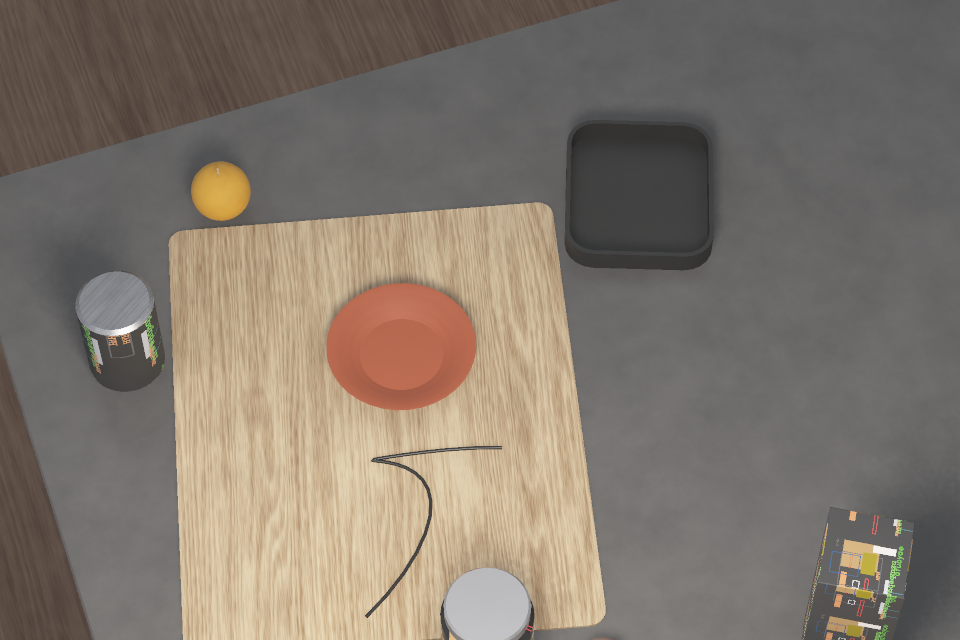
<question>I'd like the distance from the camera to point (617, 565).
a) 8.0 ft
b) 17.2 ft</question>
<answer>a</answer>
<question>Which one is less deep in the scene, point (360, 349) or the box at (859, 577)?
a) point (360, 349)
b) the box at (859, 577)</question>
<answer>b</answer>
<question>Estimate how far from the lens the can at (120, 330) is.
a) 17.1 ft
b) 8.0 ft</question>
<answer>b</answer>
